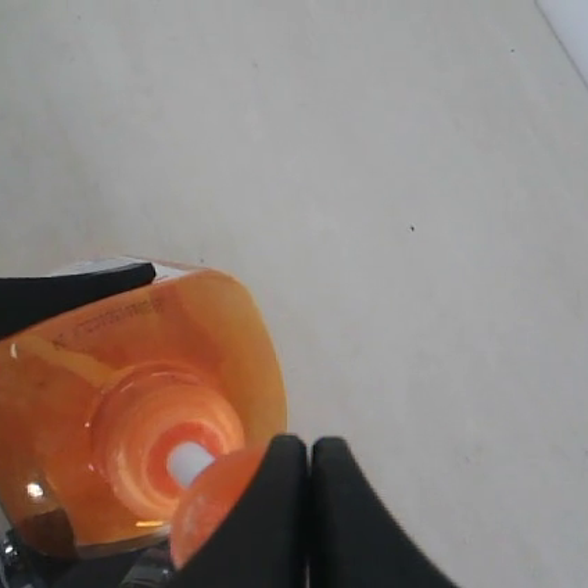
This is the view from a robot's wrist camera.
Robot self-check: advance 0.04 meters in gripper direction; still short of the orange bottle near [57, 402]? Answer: Yes.
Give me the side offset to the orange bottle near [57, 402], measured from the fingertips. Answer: Left by 0.064 meters.
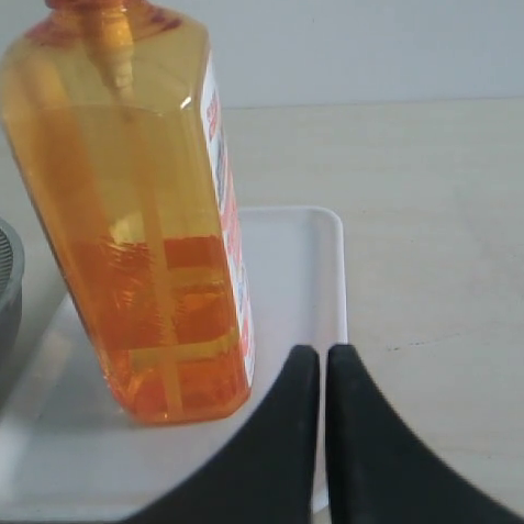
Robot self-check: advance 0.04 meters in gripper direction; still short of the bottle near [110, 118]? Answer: Yes.
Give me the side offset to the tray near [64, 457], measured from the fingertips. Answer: Left by 0.142 meters.
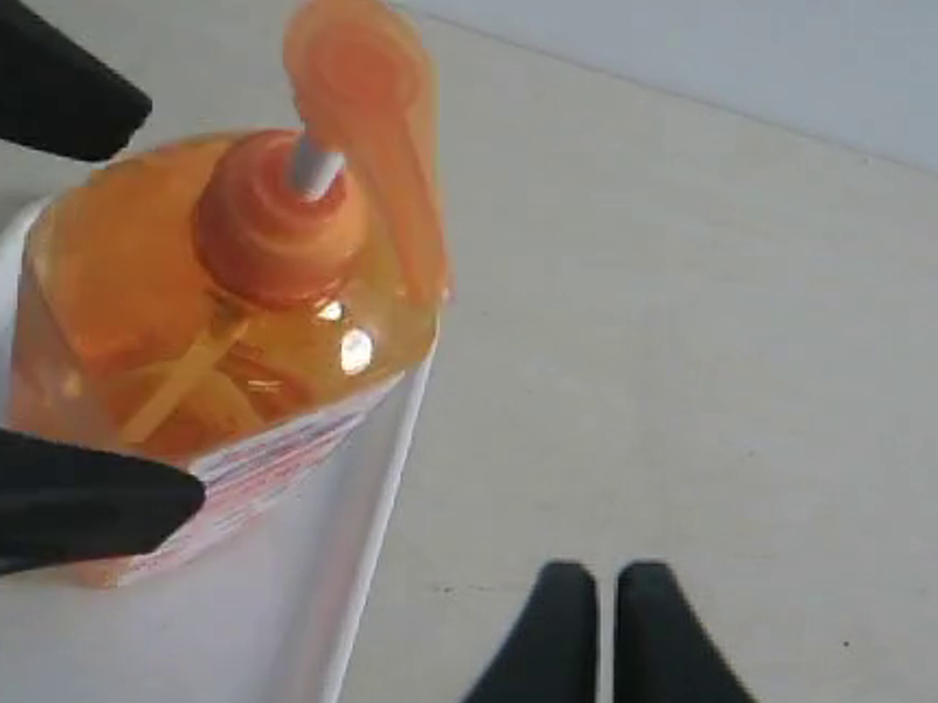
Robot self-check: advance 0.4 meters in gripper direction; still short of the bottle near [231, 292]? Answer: No.
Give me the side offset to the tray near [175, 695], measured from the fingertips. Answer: Left by 0.157 meters.
